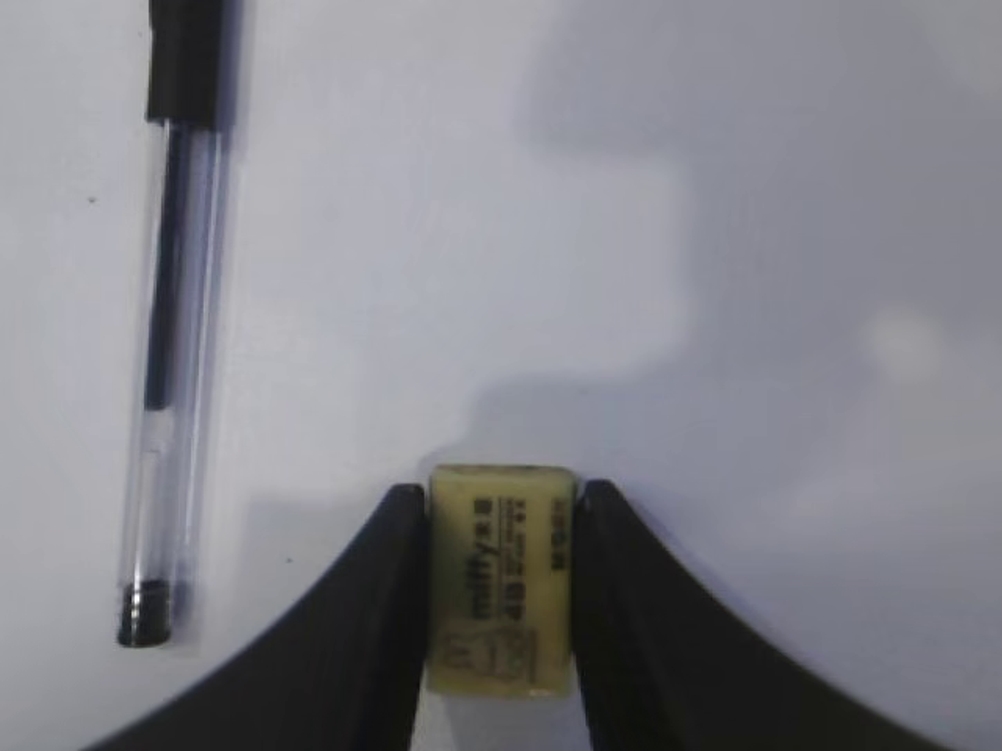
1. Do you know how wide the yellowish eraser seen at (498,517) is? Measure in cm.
1.9 centimeters
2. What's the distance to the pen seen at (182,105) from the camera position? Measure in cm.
12.5 centimeters
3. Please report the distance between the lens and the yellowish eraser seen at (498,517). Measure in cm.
10.7 centimeters
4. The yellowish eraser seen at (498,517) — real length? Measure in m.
0.032 meters
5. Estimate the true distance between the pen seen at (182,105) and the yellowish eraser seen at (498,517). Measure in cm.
8.3 centimeters
